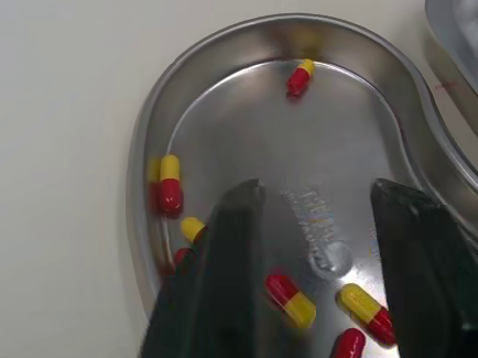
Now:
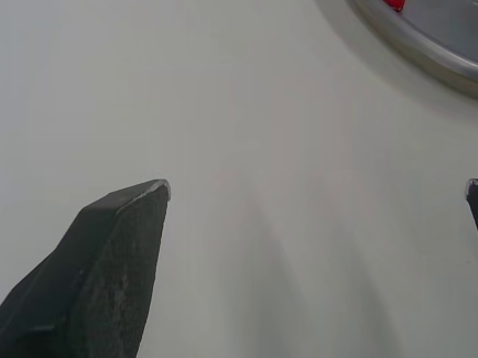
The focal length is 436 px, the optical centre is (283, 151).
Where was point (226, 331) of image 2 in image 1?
out of view
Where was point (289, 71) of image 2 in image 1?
[39, 326]
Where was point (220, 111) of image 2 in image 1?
out of view
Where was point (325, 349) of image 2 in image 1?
out of view
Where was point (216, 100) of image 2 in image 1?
out of view
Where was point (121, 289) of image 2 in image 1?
on the gripper
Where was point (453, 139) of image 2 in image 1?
out of view
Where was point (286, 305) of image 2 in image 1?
out of view
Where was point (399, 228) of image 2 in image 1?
out of view
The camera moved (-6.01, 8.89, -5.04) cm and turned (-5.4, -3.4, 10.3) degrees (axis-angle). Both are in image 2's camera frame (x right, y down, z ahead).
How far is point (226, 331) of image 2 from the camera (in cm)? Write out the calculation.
In image 1: out of view, so can't triangulate
Depth by eye: about 14.5 cm
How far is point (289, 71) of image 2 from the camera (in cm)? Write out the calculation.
In image 1: (39, 326)
Lens distortion: too large to triangulate
Depth by eye: about 19.2 cm
